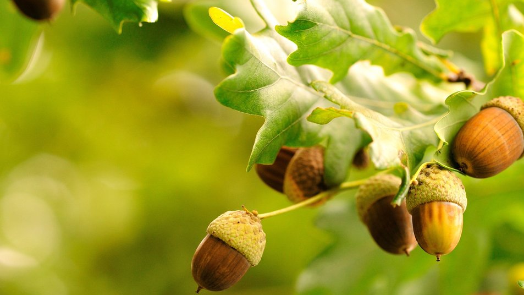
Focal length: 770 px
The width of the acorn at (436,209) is 1.7 cm.
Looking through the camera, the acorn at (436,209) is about 23.1 cm away.
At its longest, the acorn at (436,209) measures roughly 2.9 cm.
